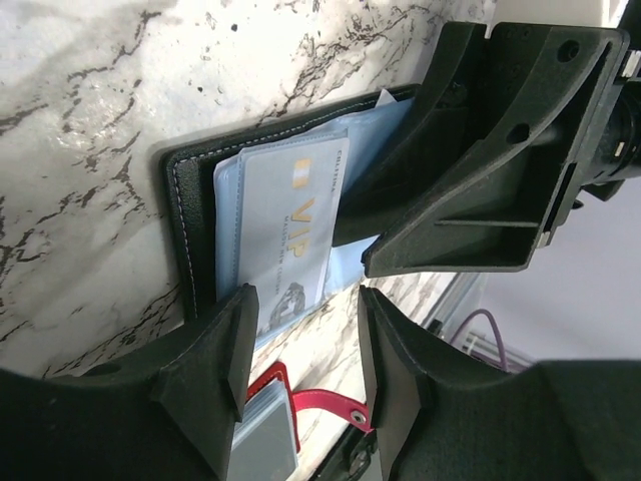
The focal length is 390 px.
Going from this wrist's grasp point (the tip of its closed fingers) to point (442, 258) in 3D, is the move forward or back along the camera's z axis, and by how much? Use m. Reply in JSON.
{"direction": "forward", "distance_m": 0.028}

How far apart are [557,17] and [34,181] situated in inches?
7.87

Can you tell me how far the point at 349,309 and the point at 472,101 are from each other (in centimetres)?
14.4

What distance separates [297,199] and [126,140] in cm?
6.8

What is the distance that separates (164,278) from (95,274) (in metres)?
0.023

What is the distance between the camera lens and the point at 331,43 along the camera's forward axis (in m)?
0.150

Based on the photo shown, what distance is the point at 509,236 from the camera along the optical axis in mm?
186

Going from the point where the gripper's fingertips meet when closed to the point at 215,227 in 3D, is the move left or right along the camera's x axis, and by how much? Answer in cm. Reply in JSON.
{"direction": "left", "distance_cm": 3.0}

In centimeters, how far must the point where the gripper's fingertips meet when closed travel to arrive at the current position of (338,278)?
6.3

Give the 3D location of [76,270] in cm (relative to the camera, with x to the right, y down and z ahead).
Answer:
(-6.7, 0.7, 10.5)

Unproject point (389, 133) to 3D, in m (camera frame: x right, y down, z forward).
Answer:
(0.032, -0.055, 0.193)

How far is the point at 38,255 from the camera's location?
0.314 feet

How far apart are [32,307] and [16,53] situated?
59 millimetres

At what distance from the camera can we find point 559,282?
584mm

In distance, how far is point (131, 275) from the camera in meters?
0.119

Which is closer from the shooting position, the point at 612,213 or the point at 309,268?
the point at 309,268

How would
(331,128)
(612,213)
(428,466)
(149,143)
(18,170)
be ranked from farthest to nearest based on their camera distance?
(612,213), (331,128), (149,143), (18,170), (428,466)

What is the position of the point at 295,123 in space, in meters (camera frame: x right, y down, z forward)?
(-0.010, -0.045, 0.145)

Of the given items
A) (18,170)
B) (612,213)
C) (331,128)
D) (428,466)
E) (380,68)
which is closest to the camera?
(428,466)

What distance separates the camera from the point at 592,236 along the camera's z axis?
20.09 inches

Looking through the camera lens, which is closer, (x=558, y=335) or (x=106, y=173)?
(x=106, y=173)

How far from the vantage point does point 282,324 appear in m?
0.187

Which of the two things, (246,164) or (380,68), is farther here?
(380,68)

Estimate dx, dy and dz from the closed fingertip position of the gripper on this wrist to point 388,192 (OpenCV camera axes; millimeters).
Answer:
(39, -45, 47)

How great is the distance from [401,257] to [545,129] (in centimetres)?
7.7

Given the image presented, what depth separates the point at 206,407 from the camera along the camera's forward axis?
3.53 inches

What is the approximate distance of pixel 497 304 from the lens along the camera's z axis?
0.691 m
